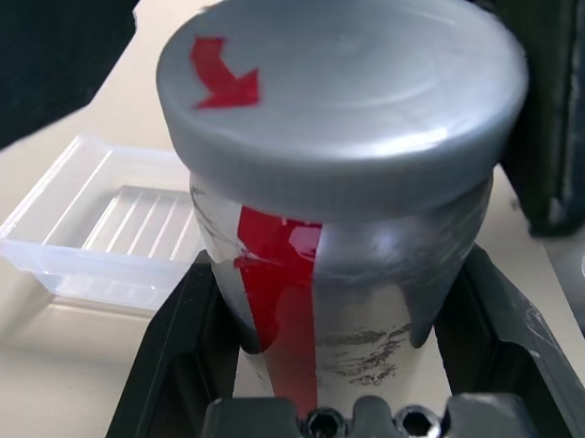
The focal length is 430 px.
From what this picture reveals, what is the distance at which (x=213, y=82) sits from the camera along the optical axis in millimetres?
66

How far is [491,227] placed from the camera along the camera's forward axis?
0.267 meters

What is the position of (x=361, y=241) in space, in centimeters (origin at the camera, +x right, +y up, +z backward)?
(1.1, -0.3, -6.5)

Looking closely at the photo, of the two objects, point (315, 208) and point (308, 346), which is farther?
point (308, 346)

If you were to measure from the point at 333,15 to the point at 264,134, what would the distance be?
3.2 cm

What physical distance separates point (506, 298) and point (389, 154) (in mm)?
55

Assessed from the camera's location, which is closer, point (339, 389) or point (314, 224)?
point (314, 224)

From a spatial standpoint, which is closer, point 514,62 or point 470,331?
point 514,62

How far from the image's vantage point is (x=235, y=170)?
6.1 centimetres

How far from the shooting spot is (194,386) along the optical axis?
0.292 feet

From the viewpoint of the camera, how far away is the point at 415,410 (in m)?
0.065

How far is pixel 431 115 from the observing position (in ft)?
0.192

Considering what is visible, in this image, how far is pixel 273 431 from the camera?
0.062 m

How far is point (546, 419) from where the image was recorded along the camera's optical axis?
0.072 m

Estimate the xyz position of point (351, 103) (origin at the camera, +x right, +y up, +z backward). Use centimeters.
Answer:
(0.9, 1.7, -6.1)

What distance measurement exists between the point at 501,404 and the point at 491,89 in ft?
0.159

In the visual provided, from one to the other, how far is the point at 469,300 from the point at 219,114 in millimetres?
68

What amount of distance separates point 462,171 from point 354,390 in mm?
65

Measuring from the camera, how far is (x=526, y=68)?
0.213ft

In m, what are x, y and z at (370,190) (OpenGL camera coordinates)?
(0.011, 0.004, -0.058)
